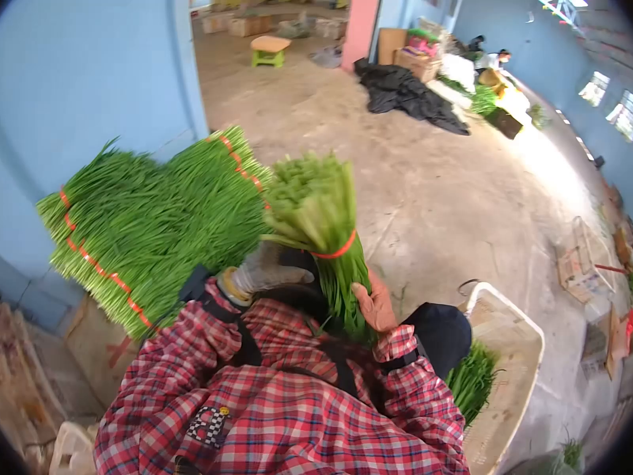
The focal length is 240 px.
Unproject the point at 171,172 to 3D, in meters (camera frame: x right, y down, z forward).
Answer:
(-0.563, -0.244, 0.798)

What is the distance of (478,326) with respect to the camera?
77.5 centimetres

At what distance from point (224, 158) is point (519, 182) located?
227.3cm

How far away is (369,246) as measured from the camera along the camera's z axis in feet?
3.509

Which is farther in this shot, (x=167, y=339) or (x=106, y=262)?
(x=106, y=262)

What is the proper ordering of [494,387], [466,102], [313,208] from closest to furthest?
[313,208] < [494,387] < [466,102]

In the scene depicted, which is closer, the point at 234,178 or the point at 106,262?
the point at 106,262

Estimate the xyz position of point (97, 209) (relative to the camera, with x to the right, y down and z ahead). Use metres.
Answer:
(-0.722, -0.080, 0.553)

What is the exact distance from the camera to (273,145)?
147.4 cm

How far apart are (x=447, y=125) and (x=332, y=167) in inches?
84.87

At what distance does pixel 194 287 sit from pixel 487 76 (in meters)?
4.997

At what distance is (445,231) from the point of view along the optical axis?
1.195 meters

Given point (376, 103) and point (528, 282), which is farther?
point (376, 103)

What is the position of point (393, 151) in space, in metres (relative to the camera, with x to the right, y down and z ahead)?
(0.510, -0.556, 1.471)

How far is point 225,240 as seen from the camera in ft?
2.731

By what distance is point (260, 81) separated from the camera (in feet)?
6.184

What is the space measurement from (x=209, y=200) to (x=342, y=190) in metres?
0.731

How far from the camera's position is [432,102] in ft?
6.124

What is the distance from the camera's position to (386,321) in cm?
39.6

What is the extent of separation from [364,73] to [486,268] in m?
2.089

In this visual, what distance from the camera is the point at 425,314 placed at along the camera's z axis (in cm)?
53.5

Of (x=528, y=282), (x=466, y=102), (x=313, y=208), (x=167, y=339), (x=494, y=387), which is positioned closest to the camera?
(x=313, y=208)

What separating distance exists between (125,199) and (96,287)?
1.063 ft
